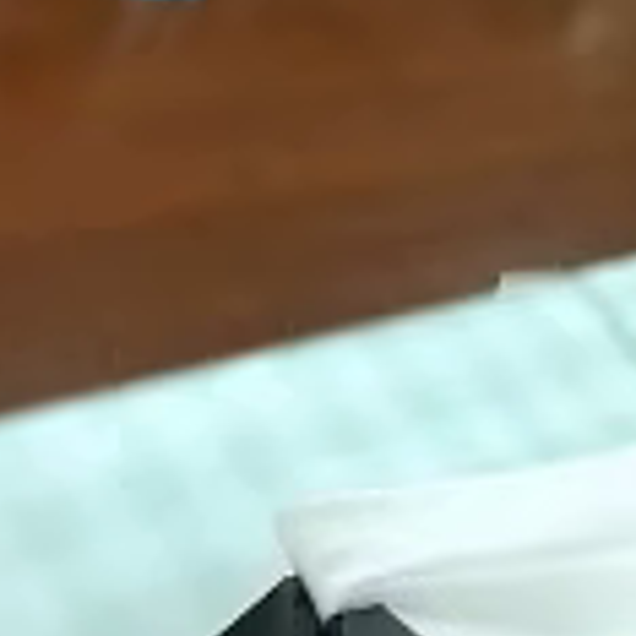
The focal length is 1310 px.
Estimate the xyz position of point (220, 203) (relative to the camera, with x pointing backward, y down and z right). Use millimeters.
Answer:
(-965, -83, -71)

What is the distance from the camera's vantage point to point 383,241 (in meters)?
1.011

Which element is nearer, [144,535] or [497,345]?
[144,535]

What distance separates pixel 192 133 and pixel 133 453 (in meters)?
0.311

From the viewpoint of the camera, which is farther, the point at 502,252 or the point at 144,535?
the point at 502,252

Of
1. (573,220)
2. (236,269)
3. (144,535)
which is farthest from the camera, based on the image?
(573,220)

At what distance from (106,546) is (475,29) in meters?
0.724

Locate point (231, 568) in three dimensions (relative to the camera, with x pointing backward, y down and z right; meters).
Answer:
(-0.758, 0.146, -0.051)

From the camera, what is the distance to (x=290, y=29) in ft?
3.763

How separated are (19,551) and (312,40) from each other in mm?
593

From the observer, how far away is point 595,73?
4.294ft

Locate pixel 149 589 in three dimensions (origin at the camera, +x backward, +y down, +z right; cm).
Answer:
(-72.5, 15.2, -9.5)

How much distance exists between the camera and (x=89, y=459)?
0.771m

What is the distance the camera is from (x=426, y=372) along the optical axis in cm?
93.8

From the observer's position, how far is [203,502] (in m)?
0.782

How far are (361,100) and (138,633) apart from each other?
1.845 ft

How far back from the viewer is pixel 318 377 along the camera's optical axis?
35.05 inches

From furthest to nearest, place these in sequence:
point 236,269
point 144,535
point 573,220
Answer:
point 573,220, point 236,269, point 144,535

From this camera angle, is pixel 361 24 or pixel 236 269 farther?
pixel 361 24

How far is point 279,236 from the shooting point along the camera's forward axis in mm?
967

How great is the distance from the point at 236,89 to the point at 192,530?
0.426 m

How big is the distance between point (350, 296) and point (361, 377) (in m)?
0.076

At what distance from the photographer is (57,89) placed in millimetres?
974
